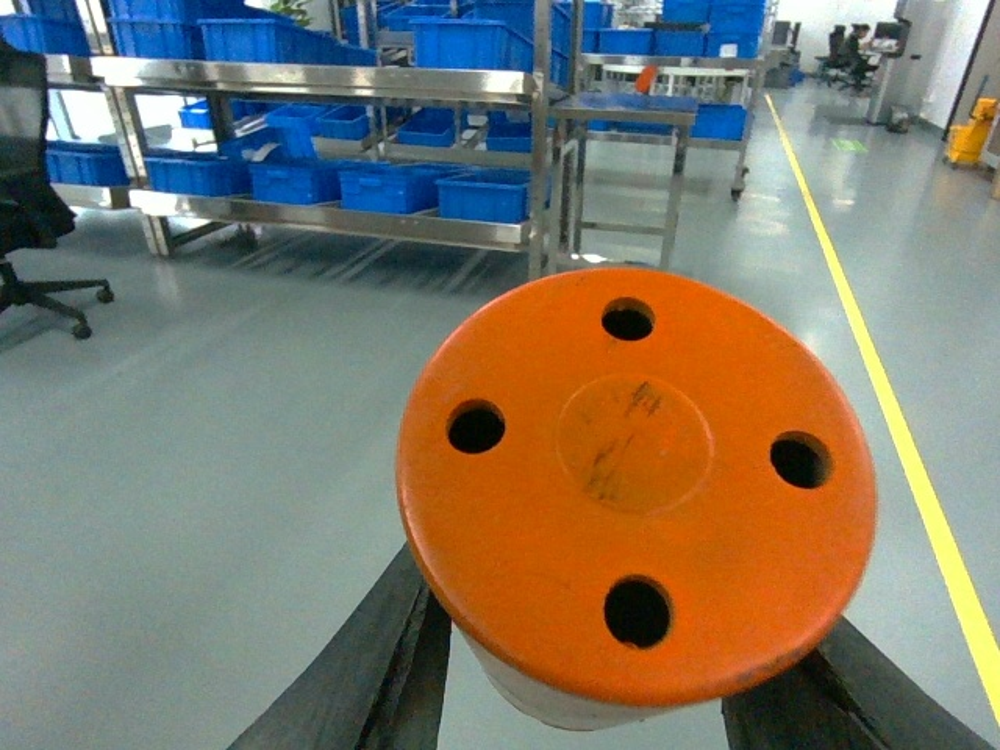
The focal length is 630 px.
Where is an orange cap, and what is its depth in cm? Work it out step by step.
Location: (633, 469)
Edge pixels: (636, 271), (636, 705)
Apparent size = 705 - 271 = 434 px
Real size ≈ 4.5 cm
Depth = focal length × real size / apparent size = 630 × 4.5 / 434 = 6.5 cm
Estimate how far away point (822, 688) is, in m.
0.07
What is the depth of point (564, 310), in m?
0.07
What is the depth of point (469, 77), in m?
2.17
